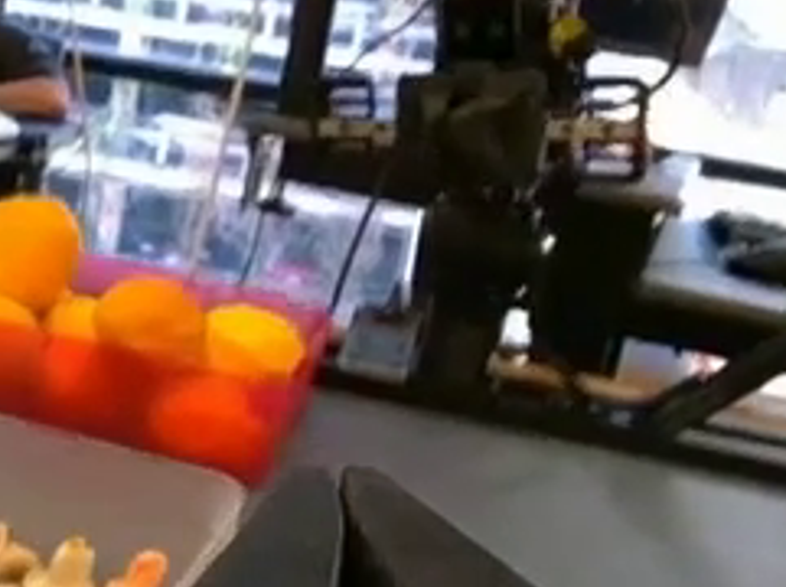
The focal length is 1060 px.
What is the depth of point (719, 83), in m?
3.32
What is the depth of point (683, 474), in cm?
71.5
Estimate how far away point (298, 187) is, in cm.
121.2
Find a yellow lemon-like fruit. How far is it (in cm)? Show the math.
Pixel: (151, 317)
Opposite edges: (96, 321), (203, 321)
Span in pixels = 203 − 96 = 107 px
Actual span ≈ 5.9 cm
Distance = focal length × actual span ÷ span in pixels = 1060 × 5.9 ÷ 107 = 58.4 cm
